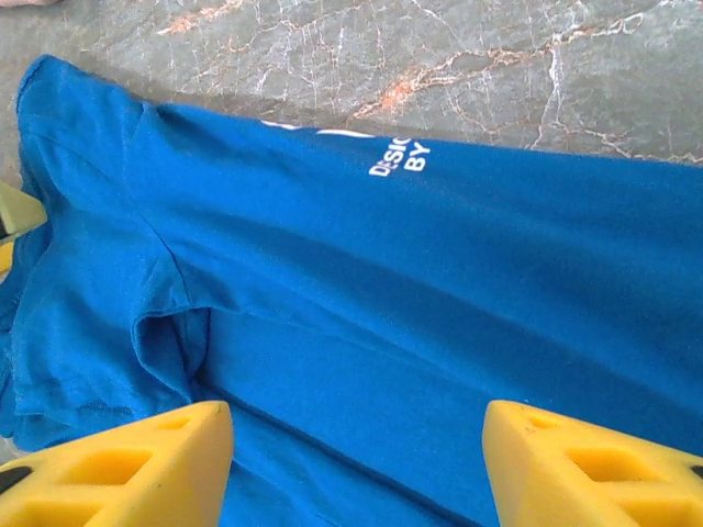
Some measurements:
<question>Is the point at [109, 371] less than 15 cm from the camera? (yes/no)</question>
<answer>No</answer>
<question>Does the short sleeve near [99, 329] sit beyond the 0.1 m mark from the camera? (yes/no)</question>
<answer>Yes</answer>
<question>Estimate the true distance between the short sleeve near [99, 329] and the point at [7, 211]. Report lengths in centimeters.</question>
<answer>Approximately 10.4 cm.</answer>
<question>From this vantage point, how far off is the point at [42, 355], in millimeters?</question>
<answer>Approximately 260 mm.</answer>
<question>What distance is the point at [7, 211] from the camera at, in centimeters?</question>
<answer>The camera is 26.7 cm from the point at [7, 211].</answer>
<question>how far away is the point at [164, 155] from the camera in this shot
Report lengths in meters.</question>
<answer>0.215 m from the camera.</answer>
